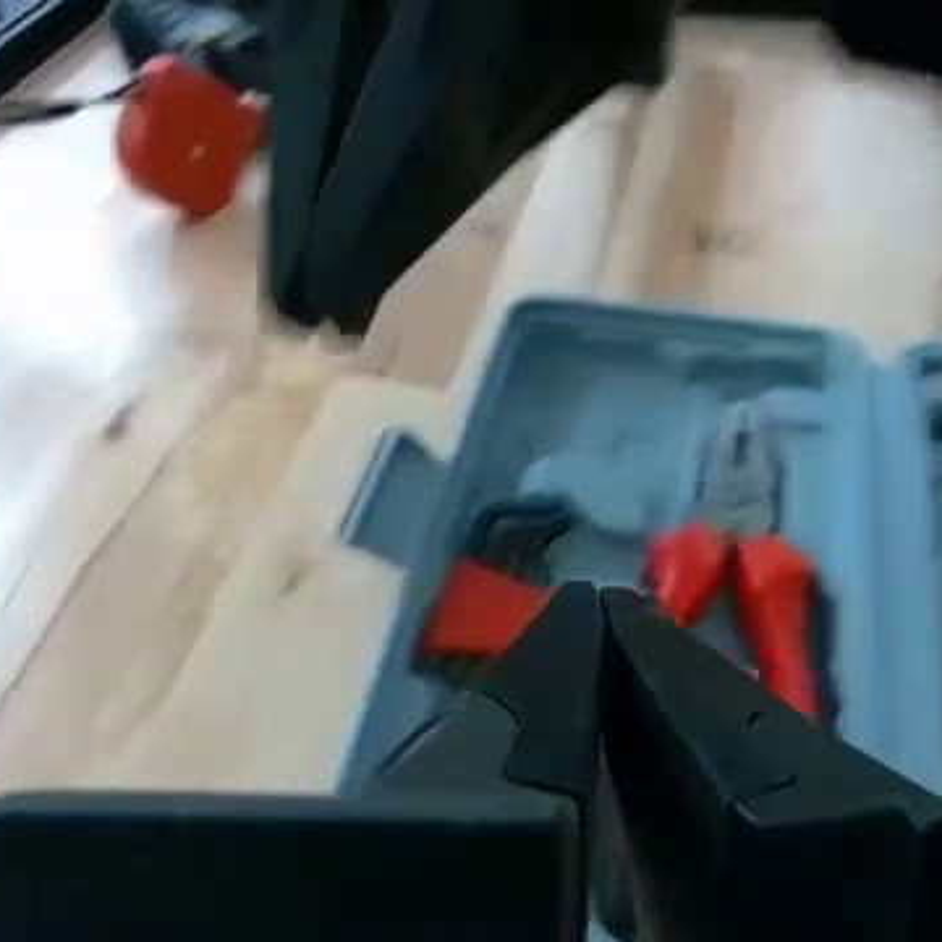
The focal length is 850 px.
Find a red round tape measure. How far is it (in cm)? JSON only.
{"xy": [189, 129], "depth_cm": 36.9}
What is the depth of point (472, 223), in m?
0.378
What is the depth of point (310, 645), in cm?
26.1
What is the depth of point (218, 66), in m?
0.449
